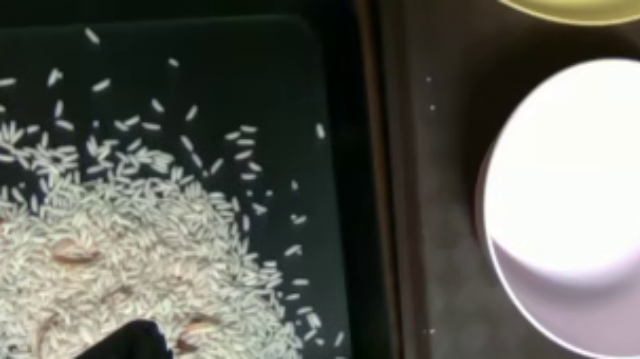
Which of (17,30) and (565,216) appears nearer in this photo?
(17,30)

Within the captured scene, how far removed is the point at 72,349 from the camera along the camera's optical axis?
28.4 centimetres

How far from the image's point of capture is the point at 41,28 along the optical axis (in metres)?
0.288

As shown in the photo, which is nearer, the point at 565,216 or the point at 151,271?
the point at 151,271

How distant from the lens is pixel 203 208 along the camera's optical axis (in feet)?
0.961

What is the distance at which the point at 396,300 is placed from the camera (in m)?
0.297

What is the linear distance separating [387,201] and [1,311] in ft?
0.514

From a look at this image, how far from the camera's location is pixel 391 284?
0.279 meters

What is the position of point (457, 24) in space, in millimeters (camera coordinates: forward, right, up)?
(307, 64, 72)

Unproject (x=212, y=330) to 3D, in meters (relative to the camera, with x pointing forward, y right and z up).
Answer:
(0.290, -0.042, -0.060)

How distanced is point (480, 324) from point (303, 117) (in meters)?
0.120

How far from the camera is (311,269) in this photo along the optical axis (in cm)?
29.8

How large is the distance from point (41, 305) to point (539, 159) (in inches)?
8.46

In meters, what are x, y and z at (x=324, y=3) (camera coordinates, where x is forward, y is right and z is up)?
(0.277, 0.002, 0.072)

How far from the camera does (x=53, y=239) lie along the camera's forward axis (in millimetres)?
285

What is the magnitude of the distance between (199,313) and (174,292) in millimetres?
13

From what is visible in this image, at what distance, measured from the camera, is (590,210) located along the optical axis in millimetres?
311

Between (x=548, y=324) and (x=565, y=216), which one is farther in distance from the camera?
(x=565, y=216)

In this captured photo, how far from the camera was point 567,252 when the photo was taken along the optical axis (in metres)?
0.309

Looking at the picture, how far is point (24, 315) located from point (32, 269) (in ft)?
0.058

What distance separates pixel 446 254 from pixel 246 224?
3.47 inches
